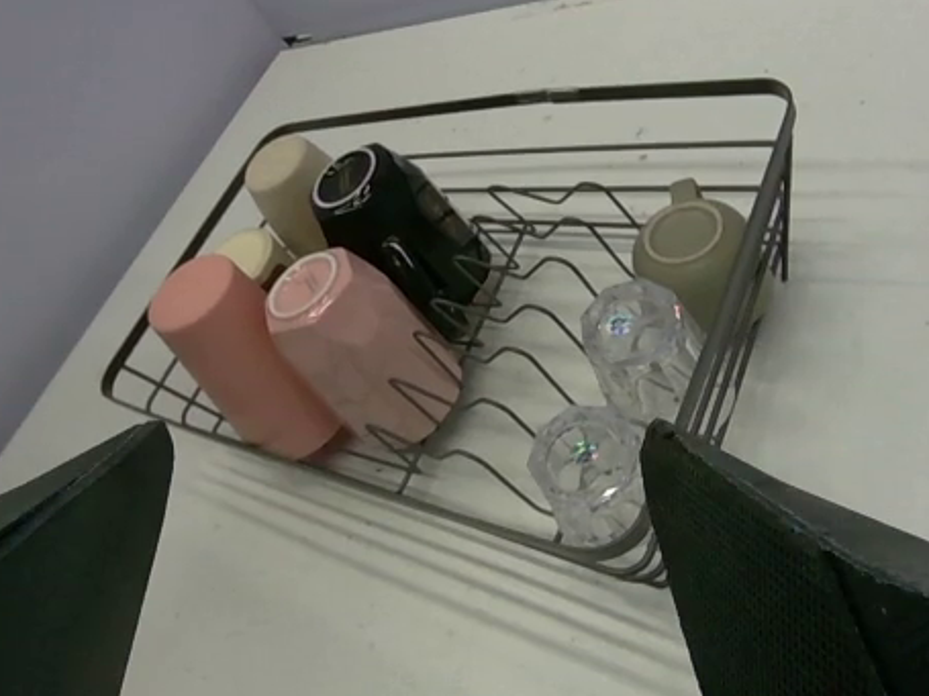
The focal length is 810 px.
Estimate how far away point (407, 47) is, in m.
0.828
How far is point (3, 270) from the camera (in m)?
0.824
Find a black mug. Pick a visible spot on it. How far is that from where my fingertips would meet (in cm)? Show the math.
Where the fingertips would meet: at (402, 399), depth ≈ 14.9 cm
Black mug: at (378, 209), depth ≈ 47.5 cm
Ahead = object depth − fingertip depth = 47.5 − 14.9 = 32.6 cm
Right of the fingertips ≈ -1.7 cm
Down from the fingertips ≈ -7.3 cm
Straight-line distance = √(ahead² + right² + down²) = √(32.6² + (-1.7)² + (-7.3)²) = 33.5 cm
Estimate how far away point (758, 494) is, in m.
0.094
